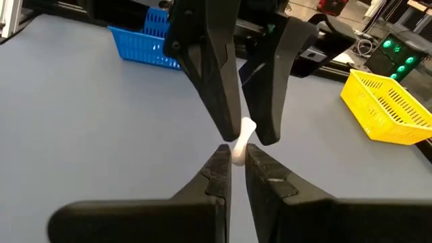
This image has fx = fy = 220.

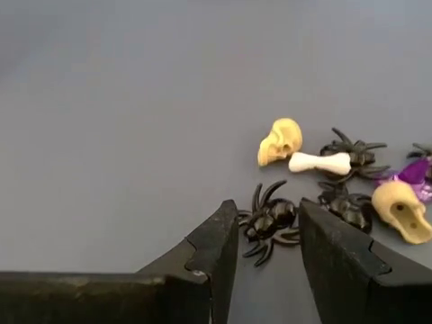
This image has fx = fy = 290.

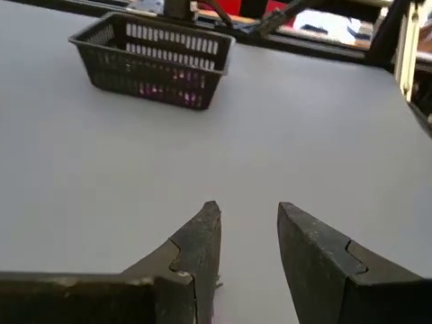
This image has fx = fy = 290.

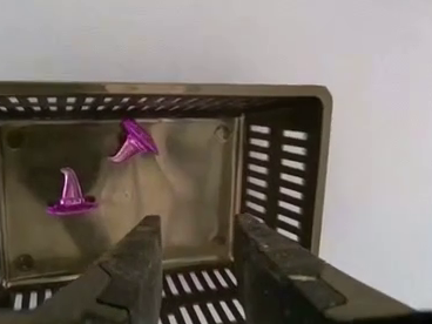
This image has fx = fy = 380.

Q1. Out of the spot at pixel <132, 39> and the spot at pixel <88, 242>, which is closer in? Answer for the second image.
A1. The spot at pixel <88, 242>.

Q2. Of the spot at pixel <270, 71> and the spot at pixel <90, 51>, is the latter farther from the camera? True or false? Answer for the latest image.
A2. False.

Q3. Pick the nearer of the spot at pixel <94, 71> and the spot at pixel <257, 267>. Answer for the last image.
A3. The spot at pixel <257, 267>.

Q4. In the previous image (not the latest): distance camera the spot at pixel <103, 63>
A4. 28.5 cm.

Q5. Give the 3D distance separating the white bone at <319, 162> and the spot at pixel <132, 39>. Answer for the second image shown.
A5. 14.6 cm.

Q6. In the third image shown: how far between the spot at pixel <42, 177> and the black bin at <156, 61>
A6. 14.2 cm.

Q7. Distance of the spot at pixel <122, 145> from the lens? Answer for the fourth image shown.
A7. 18.3 cm.

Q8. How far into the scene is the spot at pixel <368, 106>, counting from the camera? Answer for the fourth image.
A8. 23.7 cm.

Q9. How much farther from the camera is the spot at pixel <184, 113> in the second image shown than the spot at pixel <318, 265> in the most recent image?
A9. 7.6 cm.

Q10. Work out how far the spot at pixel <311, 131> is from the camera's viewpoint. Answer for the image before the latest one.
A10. 32.2 cm.

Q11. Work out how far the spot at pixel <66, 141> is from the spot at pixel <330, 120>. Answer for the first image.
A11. 40.5 cm.

